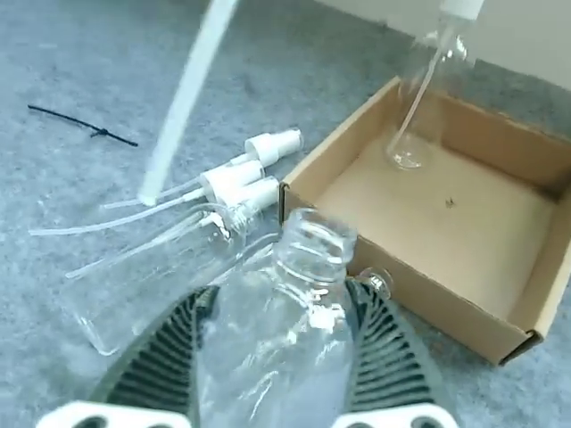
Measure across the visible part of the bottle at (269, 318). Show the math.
Real size ≈ 3.9 cm
Edge pixels: (211, 318), (355, 318)
Size in pixels = 355 − 211 = 144 px
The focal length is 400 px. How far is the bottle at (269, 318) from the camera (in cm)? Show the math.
Depth = focal length × real size ÷ size in pixels = 400 × 3.9 ÷ 144 = 10.8 cm
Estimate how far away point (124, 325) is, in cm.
21.8
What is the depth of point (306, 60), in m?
0.398
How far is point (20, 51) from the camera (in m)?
0.387
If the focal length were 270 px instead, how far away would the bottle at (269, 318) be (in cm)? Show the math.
Depth = focal length × real size ÷ size in pixels = 270 × 3.9 ÷ 144 = 7.3 cm
